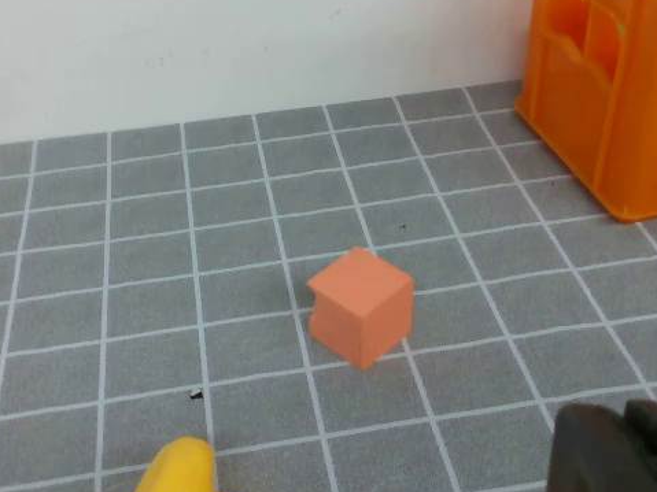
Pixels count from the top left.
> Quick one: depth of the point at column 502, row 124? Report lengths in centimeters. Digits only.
56.1
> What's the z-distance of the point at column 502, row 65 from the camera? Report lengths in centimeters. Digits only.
59.6
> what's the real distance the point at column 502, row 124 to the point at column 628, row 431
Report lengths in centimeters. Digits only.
47.7
